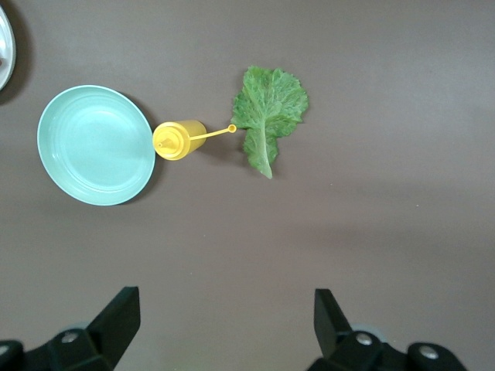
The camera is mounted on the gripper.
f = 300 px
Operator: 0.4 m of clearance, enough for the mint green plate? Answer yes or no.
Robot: Yes
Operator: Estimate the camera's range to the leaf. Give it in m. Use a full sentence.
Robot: The leaf appears at a camera distance of 0.470 m.
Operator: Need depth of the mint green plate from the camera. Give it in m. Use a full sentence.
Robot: The z-distance from the camera to the mint green plate is 0.506 m.
